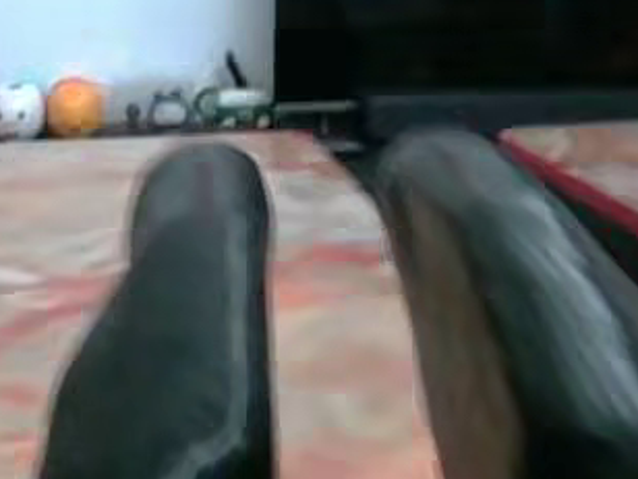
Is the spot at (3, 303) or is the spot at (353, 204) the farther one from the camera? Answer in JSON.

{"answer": "spot at (353, 204)"}

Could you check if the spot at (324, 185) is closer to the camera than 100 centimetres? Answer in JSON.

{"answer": true}

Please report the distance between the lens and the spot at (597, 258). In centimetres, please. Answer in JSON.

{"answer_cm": 7.8}

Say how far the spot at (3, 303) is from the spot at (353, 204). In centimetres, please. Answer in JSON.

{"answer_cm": 31.8}

